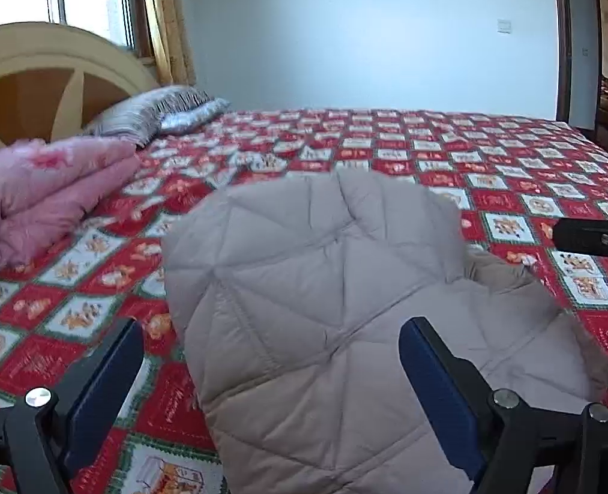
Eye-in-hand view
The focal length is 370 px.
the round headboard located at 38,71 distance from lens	93 centimetres
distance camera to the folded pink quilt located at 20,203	50 centimetres
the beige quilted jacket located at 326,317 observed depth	23 centimetres
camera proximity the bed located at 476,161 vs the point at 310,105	the bed located at 476,161
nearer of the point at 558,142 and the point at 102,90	the point at 558,142
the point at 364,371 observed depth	20 centimetres
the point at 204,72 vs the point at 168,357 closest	the point at 168,357
